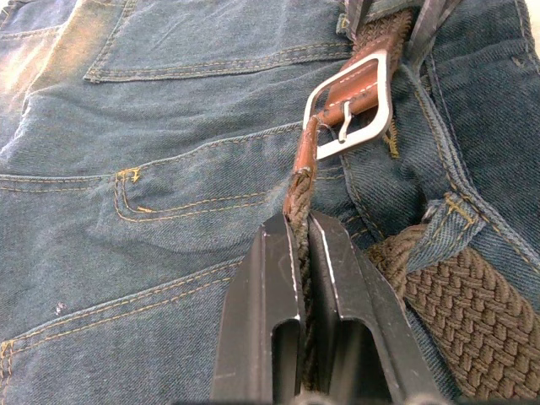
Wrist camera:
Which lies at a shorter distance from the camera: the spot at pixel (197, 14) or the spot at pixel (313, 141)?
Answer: the spot at pixel (313, 141)
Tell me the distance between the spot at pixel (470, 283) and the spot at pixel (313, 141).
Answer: 0.065 m
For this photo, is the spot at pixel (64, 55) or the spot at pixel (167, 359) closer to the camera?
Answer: the spot at pixel (167, 359)
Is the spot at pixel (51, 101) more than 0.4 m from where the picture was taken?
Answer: nope
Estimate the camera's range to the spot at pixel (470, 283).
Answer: 0.101 m
